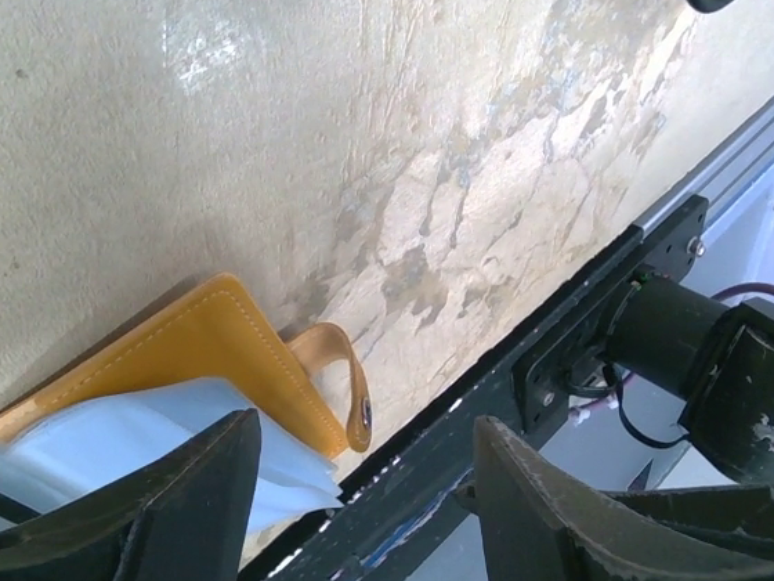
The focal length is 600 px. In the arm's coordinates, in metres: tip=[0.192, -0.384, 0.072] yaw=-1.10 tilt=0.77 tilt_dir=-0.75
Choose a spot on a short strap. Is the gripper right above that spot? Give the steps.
Short strap: pixel (319, 346)
Spot straight below the gripper: (262, 344)
Offset right in the picture ≈ 0.023 m
Offset up in the picture ≈ -0.015 m
Picture right, in the arm's axes = (cos(yaw), sin(yaw)) = (cos(-1.10), sin(-1.10)) = (0.454, -0.891)
Picture up, in the arm's axes = (-sin(yaw), cos(yaw)) = (0.891, 0.454)
Move = offset right × picture right + offset up × picture up = 0.023 × (0.454, -0.891) + (-0.015) × (0.891, 0.454) = (-0.003, -0.027) m
New position = tip + move = (0.192, -0.384) + (-0.003, -0.027) = (0.189, -0.411) m
Distance to move = √((-0.003)² + (-0.027)²) = 0.027 m
Lined up (within 0.02 m)? 0.027 ≥ 0.02, so no
